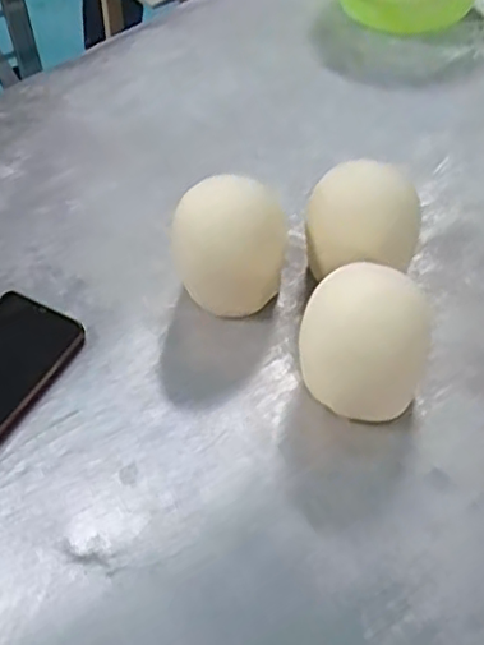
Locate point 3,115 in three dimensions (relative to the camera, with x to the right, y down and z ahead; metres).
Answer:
(-0.229, -0.198, 0.713)

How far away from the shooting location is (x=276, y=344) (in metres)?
0.53

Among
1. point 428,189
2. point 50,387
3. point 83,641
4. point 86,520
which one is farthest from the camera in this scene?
point 428,189

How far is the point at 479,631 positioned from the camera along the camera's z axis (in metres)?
0.41

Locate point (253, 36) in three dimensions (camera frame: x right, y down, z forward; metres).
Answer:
(0.012, -0.290, 0.769)

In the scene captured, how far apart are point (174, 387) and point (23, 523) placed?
0.13 m

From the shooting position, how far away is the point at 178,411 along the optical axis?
0.50 metres

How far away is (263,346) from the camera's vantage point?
1.738 ft

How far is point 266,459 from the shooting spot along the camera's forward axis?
1.573ft

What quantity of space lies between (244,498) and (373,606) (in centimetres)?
9.3

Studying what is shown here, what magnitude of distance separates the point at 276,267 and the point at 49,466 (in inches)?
7.89

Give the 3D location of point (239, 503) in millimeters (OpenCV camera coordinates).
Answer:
(-2, 108, 461)

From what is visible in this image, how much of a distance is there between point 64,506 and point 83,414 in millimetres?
62

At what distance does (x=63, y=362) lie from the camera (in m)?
0.52

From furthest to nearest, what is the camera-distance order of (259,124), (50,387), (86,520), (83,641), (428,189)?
(259,124), (428,189), (50,387), (86,520), (83,641)

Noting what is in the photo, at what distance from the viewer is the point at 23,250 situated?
1.939 ft

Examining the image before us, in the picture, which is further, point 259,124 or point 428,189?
point 259,124

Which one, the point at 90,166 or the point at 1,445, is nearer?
the point at 1,445

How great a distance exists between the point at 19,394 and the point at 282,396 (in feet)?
0.57

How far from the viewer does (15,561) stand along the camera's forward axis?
1.431 feet

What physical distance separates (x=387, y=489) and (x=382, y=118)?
1.173 ft

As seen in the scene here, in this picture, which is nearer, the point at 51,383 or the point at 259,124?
the point at 51,383

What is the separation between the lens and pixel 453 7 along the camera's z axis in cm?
72.4
